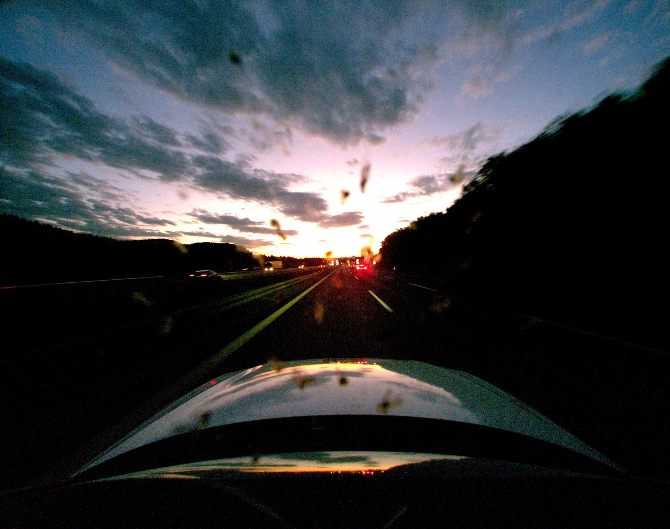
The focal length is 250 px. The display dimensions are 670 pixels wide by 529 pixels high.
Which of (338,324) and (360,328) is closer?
(360,328)

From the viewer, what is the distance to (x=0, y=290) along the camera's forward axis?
51.1ft

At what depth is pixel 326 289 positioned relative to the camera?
15.2 meters

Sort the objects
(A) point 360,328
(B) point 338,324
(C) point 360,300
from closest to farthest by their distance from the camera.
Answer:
1. (A) point 360,328
2. (B) point 338,324
3. (C) point 360,300

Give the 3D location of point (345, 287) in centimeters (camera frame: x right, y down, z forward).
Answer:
(39, 161, 1652)

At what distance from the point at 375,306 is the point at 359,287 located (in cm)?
741

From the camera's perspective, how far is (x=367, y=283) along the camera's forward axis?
19.6m

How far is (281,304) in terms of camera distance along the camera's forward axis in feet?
32.7

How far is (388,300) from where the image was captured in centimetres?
1048

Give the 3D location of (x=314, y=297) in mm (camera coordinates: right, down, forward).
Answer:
(-1160, 1600, 11611)

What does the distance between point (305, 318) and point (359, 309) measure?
204cm

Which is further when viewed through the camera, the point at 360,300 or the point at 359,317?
the point at 360,300

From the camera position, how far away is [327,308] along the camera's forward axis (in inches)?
347

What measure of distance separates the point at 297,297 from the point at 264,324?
17.6 feet

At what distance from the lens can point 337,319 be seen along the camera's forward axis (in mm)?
6983

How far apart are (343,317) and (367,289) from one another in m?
7.87

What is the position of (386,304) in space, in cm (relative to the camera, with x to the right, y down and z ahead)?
(177, 153, 941)

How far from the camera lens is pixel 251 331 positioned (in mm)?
5794

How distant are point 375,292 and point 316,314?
20.8 feet

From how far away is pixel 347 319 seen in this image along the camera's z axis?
276 inches

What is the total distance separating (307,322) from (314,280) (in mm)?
17249

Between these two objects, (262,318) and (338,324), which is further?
(262,318)

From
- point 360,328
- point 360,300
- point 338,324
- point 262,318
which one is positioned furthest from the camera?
point 360,300
